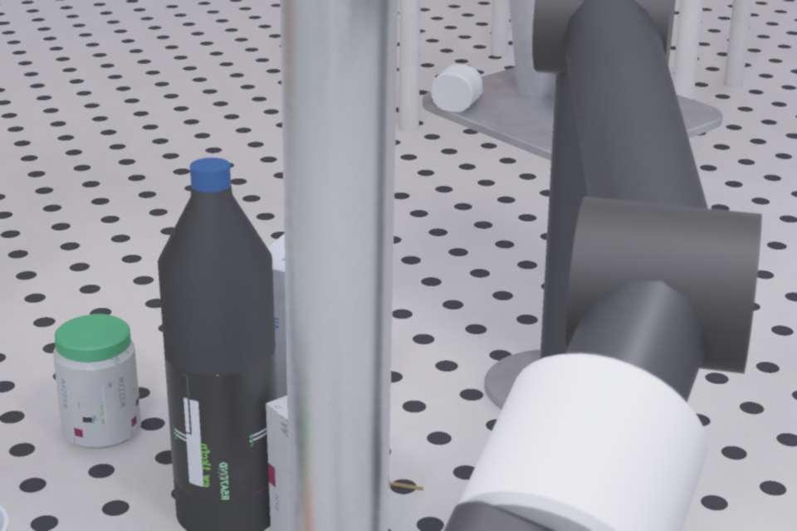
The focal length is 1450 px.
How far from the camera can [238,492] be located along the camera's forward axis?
3.796 feet

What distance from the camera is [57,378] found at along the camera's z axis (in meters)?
1.276

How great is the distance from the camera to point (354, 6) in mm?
744

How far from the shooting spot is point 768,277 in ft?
5.303

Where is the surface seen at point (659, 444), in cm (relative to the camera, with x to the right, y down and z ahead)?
(8.8, 6.1, 49.0)

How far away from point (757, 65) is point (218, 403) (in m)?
1.444

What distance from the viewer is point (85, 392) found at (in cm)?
126.3

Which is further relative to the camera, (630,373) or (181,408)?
(181,408)

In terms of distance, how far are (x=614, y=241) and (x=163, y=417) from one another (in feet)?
2.824

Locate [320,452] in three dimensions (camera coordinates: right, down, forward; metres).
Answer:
(-0.047, 0.112, 0.867)

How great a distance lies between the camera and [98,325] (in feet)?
4.214

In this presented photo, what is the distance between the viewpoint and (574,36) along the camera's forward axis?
2.381ft

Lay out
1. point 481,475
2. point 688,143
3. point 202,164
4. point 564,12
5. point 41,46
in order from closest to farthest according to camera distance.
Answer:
point 481,475, point 688,143, point 564,12, point 202,164, point 41,46

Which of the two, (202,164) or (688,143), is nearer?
(688,143)

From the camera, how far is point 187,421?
1.133 meters

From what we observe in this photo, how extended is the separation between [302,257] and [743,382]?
2.363 feet

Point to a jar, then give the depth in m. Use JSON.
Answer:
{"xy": [96, 381], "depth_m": 1.259}

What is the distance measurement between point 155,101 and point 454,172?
50.8 cm
